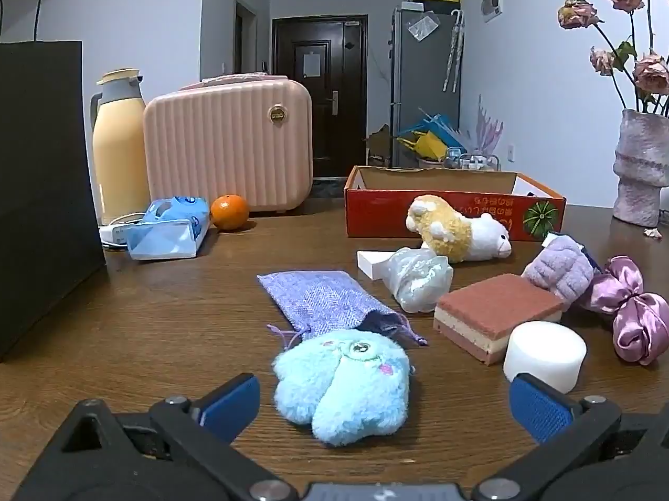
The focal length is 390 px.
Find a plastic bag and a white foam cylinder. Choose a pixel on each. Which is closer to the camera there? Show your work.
Plastic bag: at (418, 276), depth ≈ 35.2 cm
White foam cylinder: at (544, 350), depth ≈ 25.7 cm
Depths: 25.7 < 35.2
Answer: white foam cylinder
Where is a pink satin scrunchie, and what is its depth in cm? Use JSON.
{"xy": [646, 326], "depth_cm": 27.4}
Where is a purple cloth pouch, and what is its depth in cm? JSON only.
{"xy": [319, 302], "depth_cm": 30.9}
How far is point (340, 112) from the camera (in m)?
4.530
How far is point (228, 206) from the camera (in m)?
0.570
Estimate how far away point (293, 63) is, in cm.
419.3
